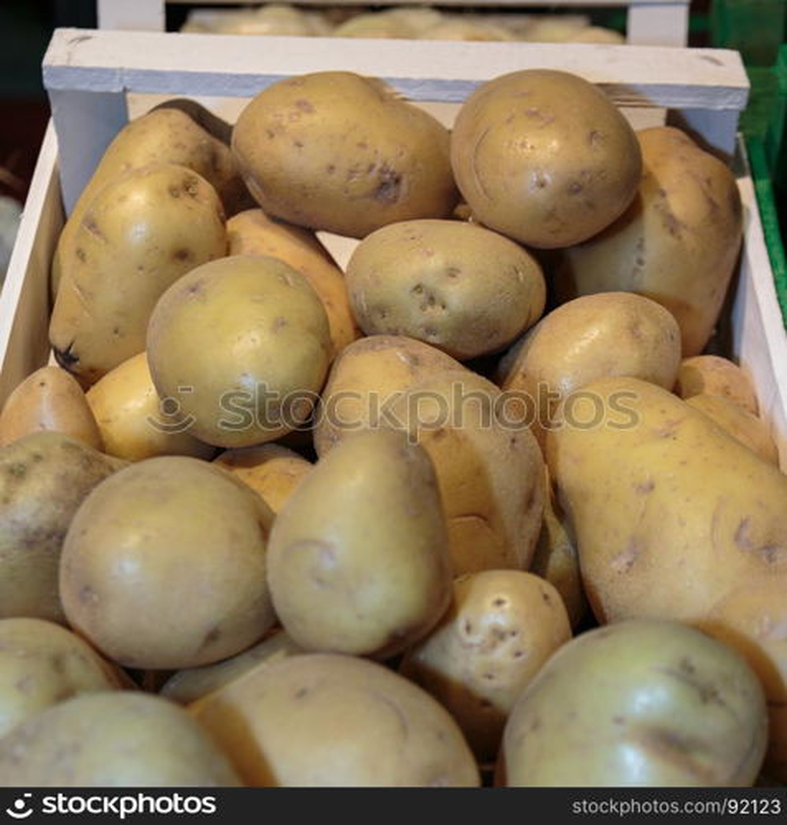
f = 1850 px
Question: Report the longest visible dimension of the dirty potato at column 344, row 154.
Answer: 3.7 inches.

Question: Between the dirty potato at column 344, row 154 and the yellow potato at column 337, row 726, what's the distance?
Answer: 11.4 inches.

Question: How far is the yellow potato at column 337, row 726 from where the picture was taken?
Answer: 21.9 inches.

Question: For my lab report, what is the width of the dirty potato at column 344, row 154?
Answer: 2.6 inches.

Question: What's the range from the camera to the dirty potato at column 344, row 154?
Answer: 30.1 inches.

